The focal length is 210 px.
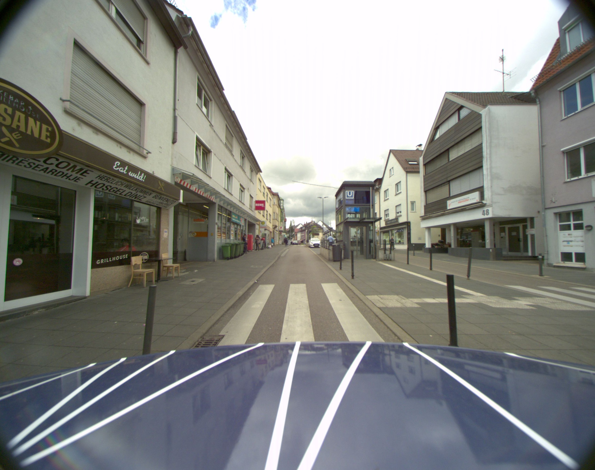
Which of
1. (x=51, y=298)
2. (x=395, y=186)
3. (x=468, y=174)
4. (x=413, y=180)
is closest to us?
(x=51, y=298)

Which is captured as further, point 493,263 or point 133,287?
point 493,263

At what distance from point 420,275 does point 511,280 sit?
3.43 metres

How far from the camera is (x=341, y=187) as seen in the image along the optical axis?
1349 cm

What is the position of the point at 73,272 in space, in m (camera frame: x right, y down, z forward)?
(-4.97, 0.79, 4.62)

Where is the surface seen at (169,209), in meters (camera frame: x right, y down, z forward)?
(-4.58, -0.97, 7.39)

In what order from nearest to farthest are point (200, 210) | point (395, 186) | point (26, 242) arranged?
point (26, 242)
point (200, 210)
point (395, 186)

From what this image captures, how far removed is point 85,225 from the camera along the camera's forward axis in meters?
4.67

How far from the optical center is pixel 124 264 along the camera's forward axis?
5735mm

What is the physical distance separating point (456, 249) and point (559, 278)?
8477mm

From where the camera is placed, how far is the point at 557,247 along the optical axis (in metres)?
10.3

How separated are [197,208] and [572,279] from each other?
1829cm

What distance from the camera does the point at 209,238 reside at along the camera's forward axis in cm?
1189

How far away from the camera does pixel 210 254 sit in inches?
468

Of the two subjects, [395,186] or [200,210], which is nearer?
[200,210]

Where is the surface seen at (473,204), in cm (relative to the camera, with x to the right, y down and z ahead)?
(1252, -234, 1495)

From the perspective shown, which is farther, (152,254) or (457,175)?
(457,175)

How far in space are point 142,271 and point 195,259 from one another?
5.64m

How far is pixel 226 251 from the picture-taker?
12838 mm

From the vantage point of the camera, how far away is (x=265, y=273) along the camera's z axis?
9607 millimetres

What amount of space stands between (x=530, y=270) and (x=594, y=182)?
4370mm

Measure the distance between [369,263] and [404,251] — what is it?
44.9 feet

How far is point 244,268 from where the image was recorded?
10783 mm
